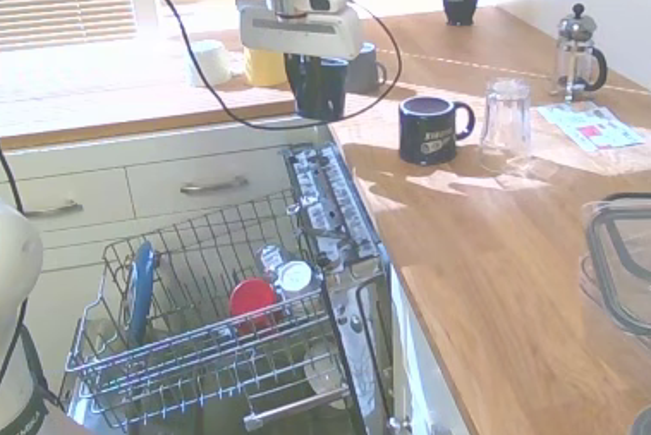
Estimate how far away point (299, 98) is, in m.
1.089
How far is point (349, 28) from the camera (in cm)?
97.7
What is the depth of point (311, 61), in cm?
104.1
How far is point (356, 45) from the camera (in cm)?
99.8
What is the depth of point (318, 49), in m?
1.015
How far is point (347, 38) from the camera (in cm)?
98.0
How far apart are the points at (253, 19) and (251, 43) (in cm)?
4.1
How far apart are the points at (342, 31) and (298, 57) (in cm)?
11.0
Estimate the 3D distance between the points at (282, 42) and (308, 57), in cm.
4.6
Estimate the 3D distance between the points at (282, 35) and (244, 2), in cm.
8.1
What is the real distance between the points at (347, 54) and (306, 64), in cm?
8.3
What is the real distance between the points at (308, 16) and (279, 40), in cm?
8.0
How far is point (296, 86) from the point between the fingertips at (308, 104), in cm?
3.9
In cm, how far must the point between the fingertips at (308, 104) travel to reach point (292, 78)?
5.4
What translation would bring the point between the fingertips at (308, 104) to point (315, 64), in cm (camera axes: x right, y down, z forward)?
1.3, -6.0, -4.5
